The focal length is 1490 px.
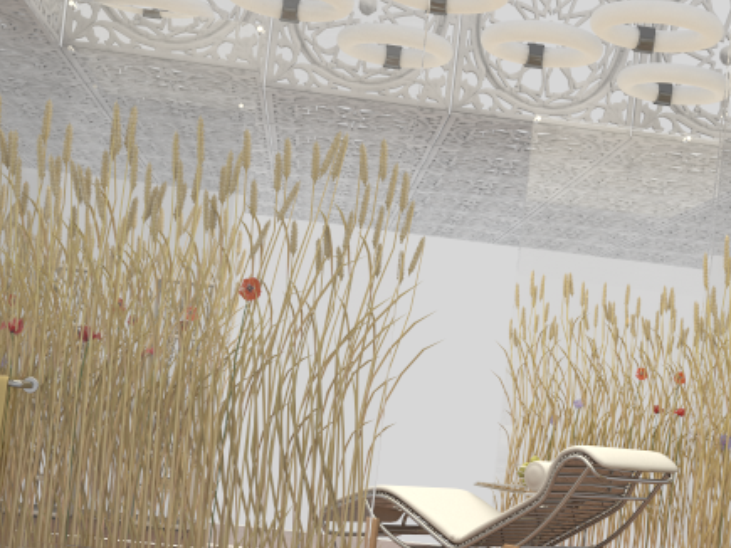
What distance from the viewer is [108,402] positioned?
4551 mm

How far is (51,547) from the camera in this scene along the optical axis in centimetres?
435

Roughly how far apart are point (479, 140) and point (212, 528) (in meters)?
6.42

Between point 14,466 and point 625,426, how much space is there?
4.61 metres

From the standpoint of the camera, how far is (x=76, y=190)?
4.60 metres

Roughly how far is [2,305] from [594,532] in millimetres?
4655

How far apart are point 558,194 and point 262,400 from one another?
4.22 m

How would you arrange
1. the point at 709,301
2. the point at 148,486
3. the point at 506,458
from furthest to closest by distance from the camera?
the point at 506,458 → the point at 709,301 → the point at 148,486

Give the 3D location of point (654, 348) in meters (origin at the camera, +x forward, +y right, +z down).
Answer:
(8.41, 1.65, 0.43)

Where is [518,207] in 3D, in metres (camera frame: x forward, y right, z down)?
(13.86, 1.43, -0.62)

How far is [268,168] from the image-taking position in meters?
4.62

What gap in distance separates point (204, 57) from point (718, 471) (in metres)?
2.68

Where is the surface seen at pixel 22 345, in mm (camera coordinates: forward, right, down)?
(4553, -1025, 217)

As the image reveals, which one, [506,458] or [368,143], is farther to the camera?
[506,458]

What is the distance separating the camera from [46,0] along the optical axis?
4636 millimetres

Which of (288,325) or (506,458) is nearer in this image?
(288,325)

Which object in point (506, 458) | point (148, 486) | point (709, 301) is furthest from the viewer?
point (506, 458)

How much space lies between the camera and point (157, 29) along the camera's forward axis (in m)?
4.64

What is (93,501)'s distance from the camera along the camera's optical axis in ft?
14.9

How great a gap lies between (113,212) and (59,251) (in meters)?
0.20

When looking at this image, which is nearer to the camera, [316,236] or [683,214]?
[316,236]

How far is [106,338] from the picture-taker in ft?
15.0

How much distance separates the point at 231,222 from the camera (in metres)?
4.61
